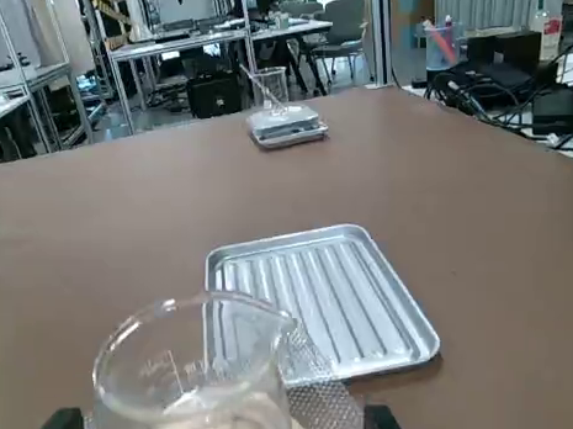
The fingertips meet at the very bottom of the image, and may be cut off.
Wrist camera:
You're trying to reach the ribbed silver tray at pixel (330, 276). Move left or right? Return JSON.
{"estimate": "right"}

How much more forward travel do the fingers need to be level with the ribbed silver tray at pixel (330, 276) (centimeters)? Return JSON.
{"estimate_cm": 35.7}

